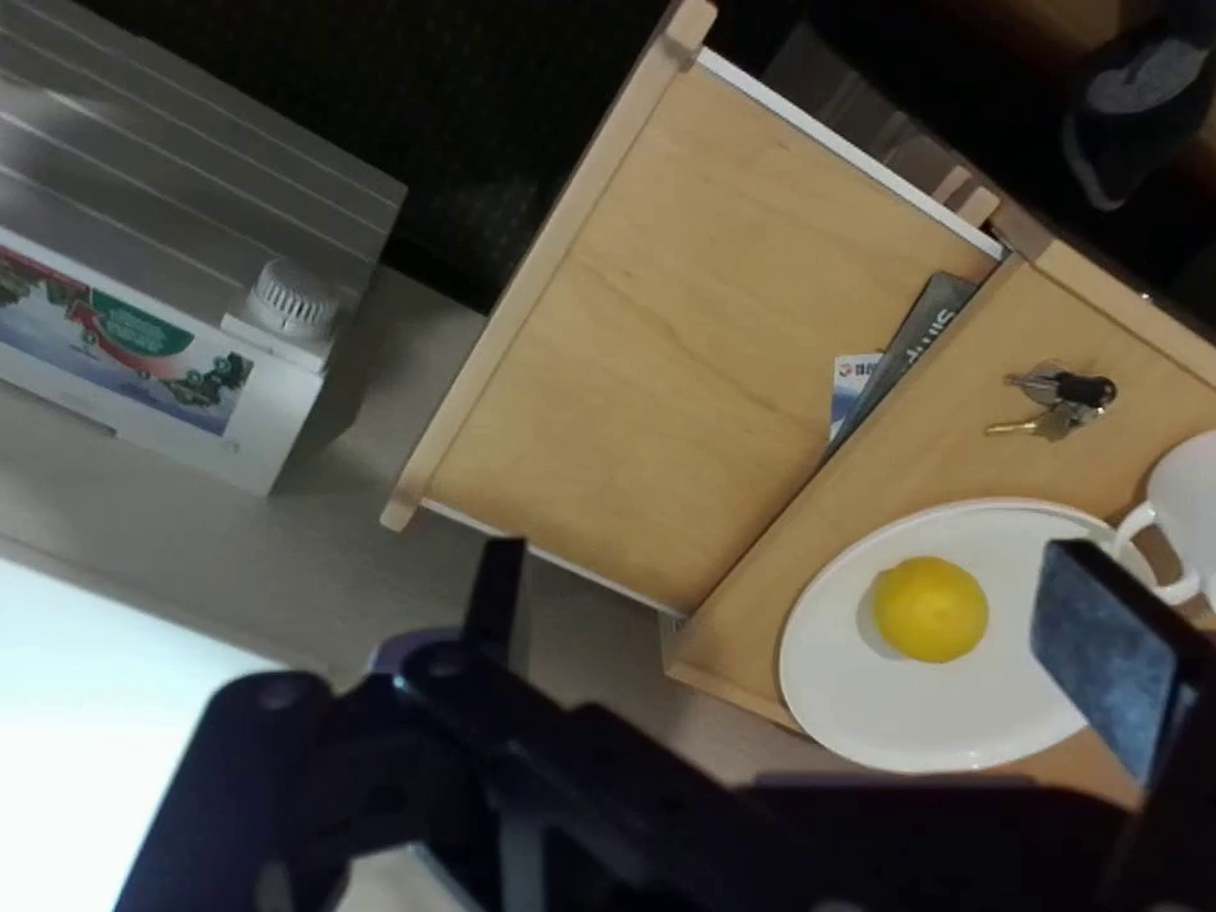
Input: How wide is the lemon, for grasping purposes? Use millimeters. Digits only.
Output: 77
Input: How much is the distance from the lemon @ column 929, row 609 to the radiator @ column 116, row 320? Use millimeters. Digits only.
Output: 606
